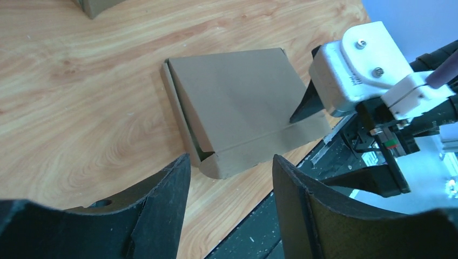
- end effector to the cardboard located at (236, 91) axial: 14 centimeters
